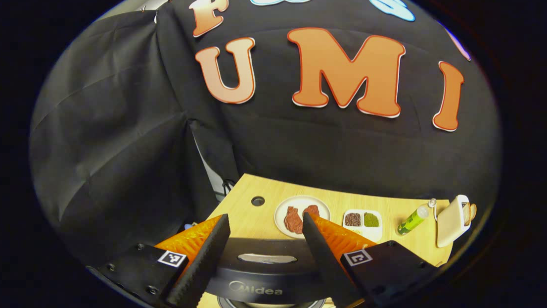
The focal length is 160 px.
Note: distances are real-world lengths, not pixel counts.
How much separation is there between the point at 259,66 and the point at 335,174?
0.575 metres

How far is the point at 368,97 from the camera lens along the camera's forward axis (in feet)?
1.306

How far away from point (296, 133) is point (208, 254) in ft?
1.865

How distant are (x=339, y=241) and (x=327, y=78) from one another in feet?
1.598

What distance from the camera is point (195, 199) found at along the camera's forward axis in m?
1.020

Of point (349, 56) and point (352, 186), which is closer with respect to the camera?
point (349, 56)

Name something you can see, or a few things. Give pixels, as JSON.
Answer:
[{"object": "rice cooker", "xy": [268, 278]}]

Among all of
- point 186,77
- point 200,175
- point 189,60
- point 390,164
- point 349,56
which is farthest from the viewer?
point 200,175

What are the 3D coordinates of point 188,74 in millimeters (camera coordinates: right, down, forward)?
(-441, -478, 642)

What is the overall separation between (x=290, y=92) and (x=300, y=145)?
0.792ft

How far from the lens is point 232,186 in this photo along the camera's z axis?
124.2 centimetres

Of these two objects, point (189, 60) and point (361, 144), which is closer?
point (361, 144)

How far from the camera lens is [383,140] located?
1.504 ft

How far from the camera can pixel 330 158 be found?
60.4cm

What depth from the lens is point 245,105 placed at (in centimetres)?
63.0

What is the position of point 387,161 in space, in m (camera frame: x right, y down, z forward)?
(0.442, 0.036, 0.494)

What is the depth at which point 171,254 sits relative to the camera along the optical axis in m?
0.061

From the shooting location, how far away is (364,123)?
17.99 inches
